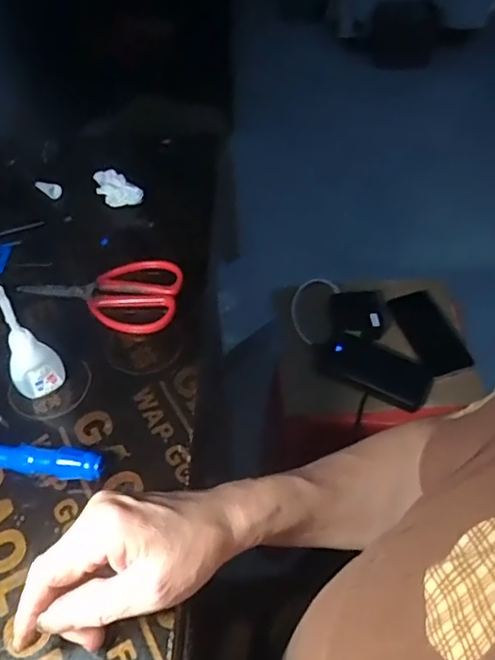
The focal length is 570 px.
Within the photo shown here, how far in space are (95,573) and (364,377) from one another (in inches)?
23.05

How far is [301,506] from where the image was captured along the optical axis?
0.352 metres

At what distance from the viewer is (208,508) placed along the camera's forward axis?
327 mm

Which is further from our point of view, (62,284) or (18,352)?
(62,284)

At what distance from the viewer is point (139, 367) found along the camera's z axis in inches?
18.11

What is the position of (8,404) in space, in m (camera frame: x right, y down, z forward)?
(-0.182, 0.057, 0.436)

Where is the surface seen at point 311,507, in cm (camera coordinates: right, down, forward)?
(4.1, 11.3, 35.8)

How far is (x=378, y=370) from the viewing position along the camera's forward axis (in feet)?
2.734

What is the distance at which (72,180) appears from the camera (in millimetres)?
599

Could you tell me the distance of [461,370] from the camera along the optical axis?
2.723ft

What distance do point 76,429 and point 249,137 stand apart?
41.9 centimetres

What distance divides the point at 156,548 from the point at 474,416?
211 mm

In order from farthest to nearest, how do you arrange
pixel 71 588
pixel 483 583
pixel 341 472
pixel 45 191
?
pixel 45 191
pixel 341 472
pixel 71 588
pixel 483 583

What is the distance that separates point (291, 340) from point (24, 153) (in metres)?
0.430

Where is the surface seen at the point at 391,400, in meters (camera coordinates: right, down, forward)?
(0.206, 0.101, 0.806)

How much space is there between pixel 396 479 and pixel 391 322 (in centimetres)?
53.9

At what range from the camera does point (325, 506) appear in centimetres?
36.2

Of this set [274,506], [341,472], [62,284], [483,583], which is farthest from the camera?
[62,284]

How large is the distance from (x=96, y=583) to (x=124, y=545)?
0.027 m

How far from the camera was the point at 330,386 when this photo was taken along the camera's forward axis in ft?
2.711

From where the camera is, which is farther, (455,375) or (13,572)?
(455,375)

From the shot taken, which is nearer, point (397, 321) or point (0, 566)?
point (0, 566)

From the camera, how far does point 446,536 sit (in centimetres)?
25.6
